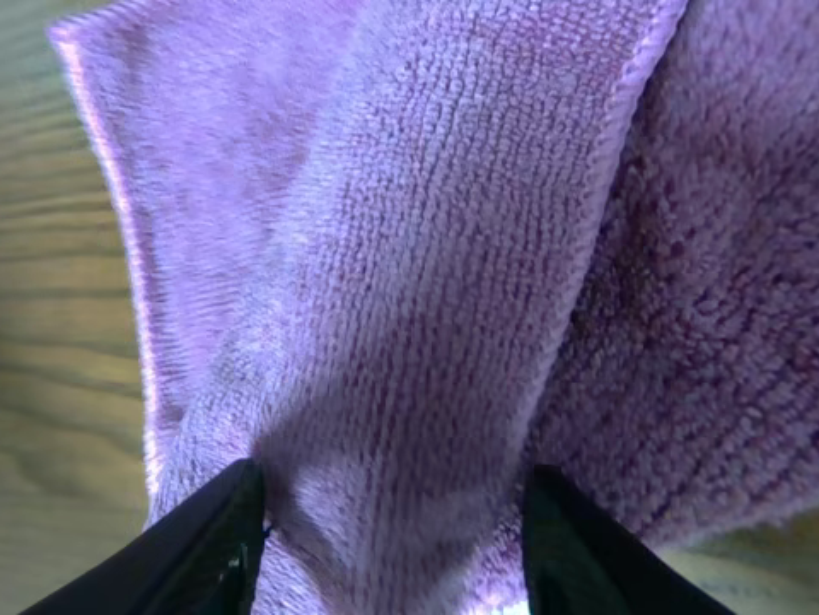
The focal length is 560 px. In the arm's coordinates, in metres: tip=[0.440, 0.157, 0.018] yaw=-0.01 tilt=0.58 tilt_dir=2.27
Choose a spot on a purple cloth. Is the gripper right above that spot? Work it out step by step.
Purple cloth: at (512, 250)
Where the gripper would land: (395, 505)
Gap right in the image ≈ 0.019 m
Gap up in the image ≈ 0.044 m
Image right, in the arm's axes = (cos(yaw), sin(yaw)) = (cos(-0.01), sin(-0.01)) = (1.000, -0.010)
Image up, in the arm's axes = (-sin(yaw), cos(yaw)) = (0.010, 1.000)
Move = gap right × image right + gap up × image up = 0.019 × (1.000, -0.010) + 0.044 × (0.010, 1.000) = (0.019, 0.044) m
Goal = tip + move = (0.440, 0.157) + (0.019, 0.044) = (0.459, 0.201) m
Length of the move = √(0.019² + 0.044²) = 0.048 m
Lined up (within 0.02 m)? 0.048 ≥ 0.02, so no
